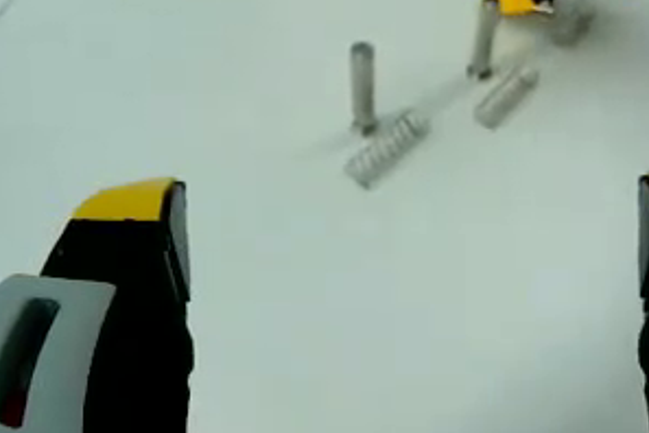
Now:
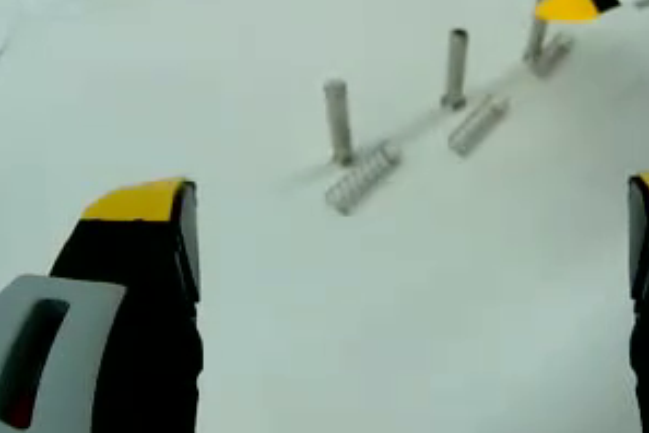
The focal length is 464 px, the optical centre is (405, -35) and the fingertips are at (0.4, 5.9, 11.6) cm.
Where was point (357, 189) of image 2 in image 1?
[380, 161]
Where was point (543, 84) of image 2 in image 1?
[571, 57]
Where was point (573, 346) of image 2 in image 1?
[587, 332]
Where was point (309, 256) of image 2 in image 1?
[328, 233]
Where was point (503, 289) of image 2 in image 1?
[530, 273]
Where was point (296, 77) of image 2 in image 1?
[314, 43]
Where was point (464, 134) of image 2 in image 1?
[491, 106]
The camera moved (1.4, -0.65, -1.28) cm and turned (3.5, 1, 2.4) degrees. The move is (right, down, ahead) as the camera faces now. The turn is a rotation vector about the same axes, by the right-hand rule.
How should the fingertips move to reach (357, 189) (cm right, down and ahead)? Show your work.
In image 1: (380, 161)
Lens distortion: too large to triangulate
Depth by eye ≈ 23.8 cm
Right of the camera ≈ -2.7 cm
Down from the camera ≈ 12.6 cm
From the fingertips = (right, down, depth) - fingertips = (-2.7, 12.6, 23.8) - (0.4, 5.9, 11.6) = (-3.1, 6.7, 12.2) cm
Between the fingers? no
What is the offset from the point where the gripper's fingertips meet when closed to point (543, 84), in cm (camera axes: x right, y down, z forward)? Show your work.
In image 1: (571, 57)
Lens distortion: too large to triangulate
Depth by eye ≈ 32.4 cm
Right of the camera ≈ 10.1 cm
Down from the camera ≈ 8.8 cm
From the fingertips = (right, down, depth) - fingertips = (10.1, 8.8, 32.4) - (0.4, 5.9, 11.6) = (9.7, 2.9, 20.8) cm
Between the fingers? no
